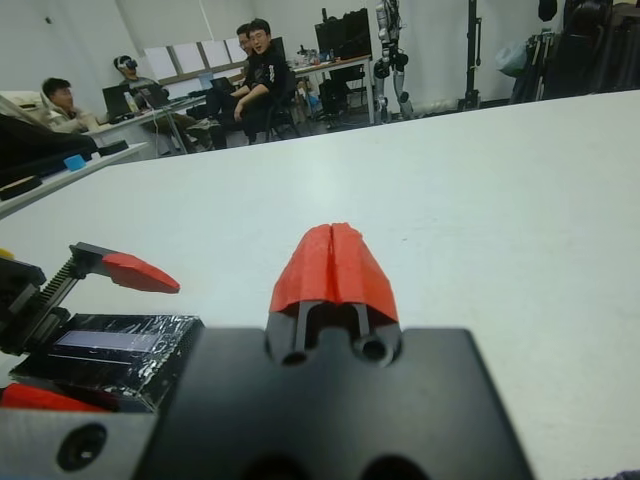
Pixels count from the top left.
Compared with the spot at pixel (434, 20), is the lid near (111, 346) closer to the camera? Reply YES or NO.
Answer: YES
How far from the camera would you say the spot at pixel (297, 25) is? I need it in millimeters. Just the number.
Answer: 3247
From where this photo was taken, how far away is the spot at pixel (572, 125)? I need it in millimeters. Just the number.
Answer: 410
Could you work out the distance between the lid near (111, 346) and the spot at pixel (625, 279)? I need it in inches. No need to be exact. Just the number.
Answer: 12
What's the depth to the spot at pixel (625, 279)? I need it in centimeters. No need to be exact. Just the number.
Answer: 17
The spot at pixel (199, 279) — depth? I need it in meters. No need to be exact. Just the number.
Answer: 0.27
